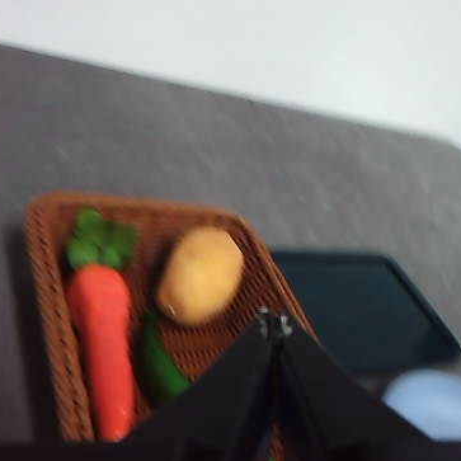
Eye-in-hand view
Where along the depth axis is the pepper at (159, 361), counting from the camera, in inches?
15.4 in.
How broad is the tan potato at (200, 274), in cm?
6.1 cm.
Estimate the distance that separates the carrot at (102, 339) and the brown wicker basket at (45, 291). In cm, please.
4.8 cm.
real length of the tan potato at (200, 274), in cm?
8.5 cm.
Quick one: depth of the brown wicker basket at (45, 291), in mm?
363 mm.
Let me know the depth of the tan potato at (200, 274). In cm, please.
43.1 cm.
